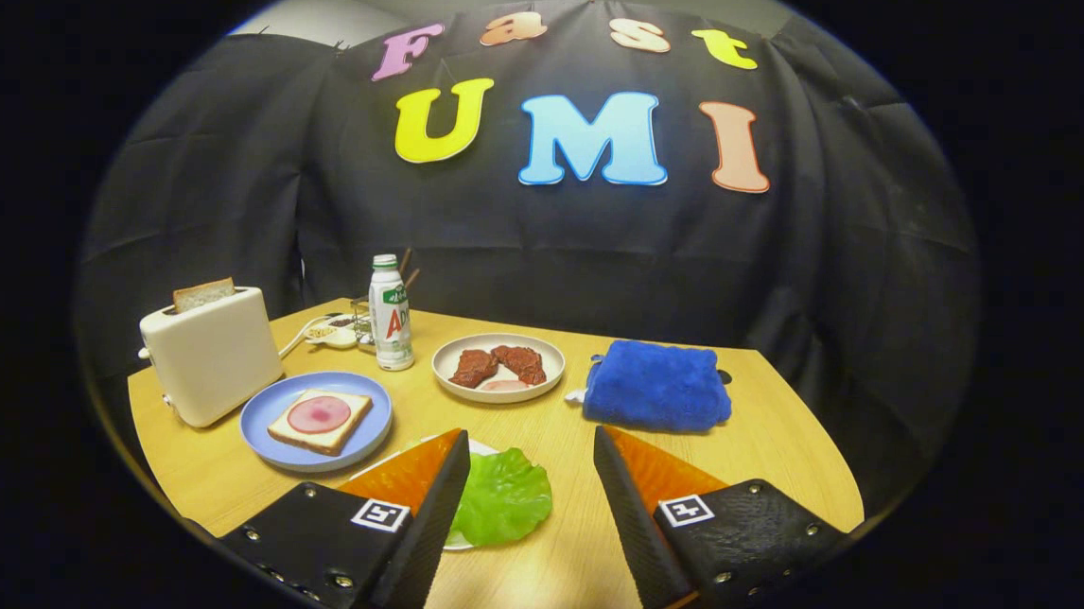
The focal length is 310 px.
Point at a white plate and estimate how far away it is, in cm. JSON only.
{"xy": [445, 358], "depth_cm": 48.4}
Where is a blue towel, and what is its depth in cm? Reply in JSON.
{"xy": [655, 391], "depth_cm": 32.3}
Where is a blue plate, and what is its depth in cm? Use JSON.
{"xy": [378, 415], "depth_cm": 30.9}
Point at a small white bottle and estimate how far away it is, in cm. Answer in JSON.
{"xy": [387, 290], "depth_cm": 42.2}
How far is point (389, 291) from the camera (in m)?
0.424
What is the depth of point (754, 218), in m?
0.564
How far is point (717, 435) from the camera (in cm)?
29.5
